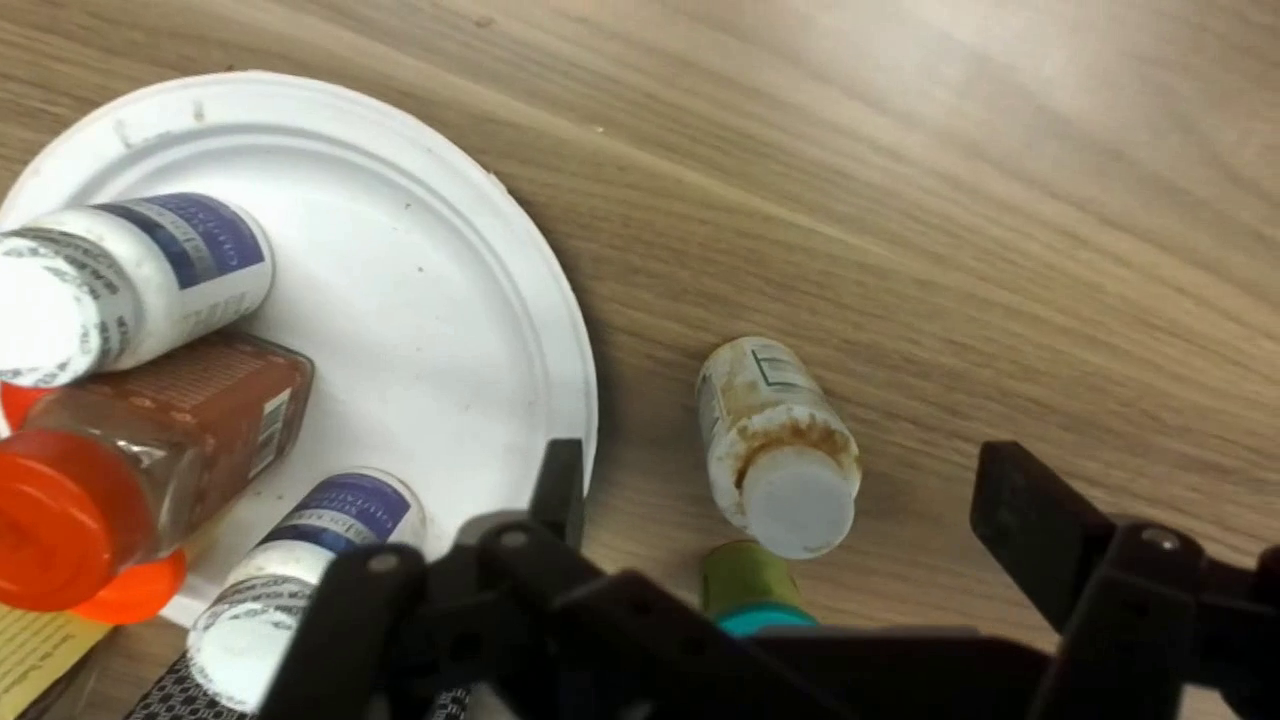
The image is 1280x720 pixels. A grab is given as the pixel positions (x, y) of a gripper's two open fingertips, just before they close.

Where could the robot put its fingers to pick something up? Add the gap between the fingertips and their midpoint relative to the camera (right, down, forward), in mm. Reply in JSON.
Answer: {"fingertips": [[670, 485], [885, 412]], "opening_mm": 63, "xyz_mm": [37, 24, 207]}

